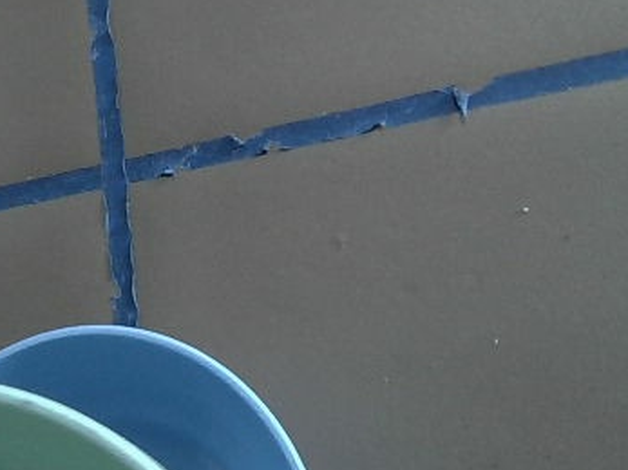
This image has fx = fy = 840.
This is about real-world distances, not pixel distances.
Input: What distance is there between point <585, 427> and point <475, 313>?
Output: 0.047 meters
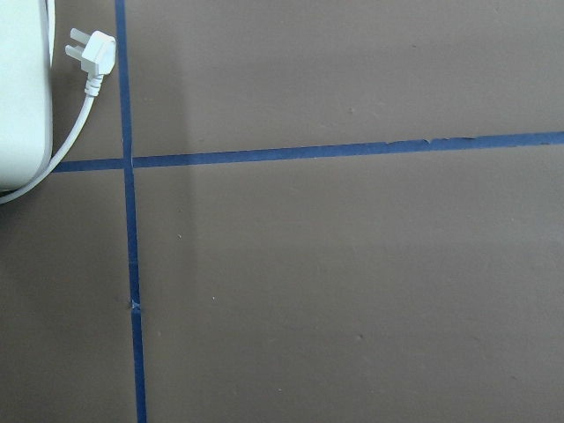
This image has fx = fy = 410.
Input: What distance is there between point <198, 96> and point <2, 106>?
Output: 0.155 meters
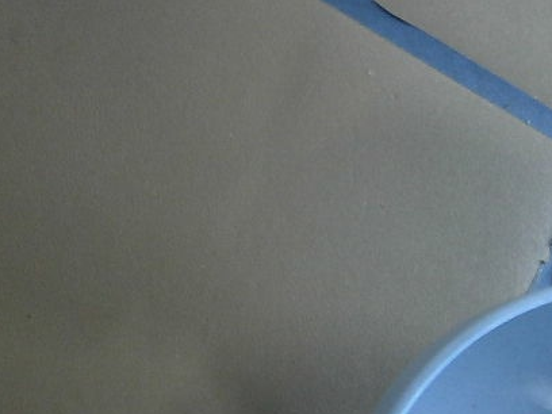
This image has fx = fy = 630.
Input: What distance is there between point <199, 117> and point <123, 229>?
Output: 0.044 meters
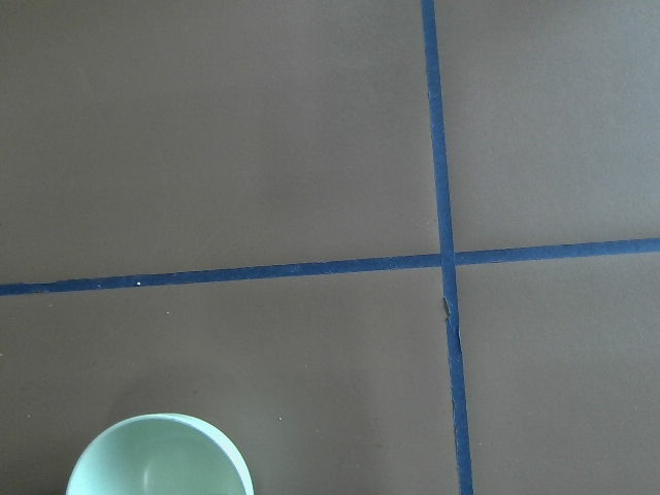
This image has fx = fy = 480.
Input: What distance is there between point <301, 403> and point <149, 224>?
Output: 0.193 meters
